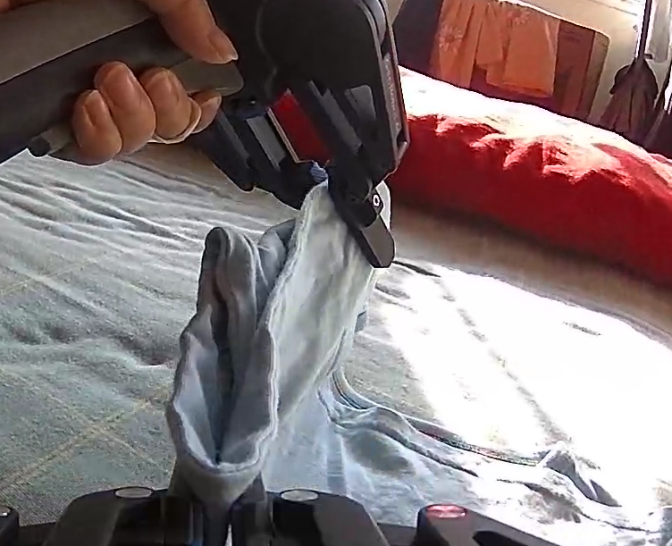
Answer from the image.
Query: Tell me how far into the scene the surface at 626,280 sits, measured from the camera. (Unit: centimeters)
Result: approximately 78.9 cm
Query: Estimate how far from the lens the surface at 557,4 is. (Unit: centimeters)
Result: approximately 231.1 cm
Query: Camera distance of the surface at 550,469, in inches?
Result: approximately 13.9 in
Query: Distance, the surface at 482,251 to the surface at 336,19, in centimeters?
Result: approximately 56.9 cm
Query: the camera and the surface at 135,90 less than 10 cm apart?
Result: nope
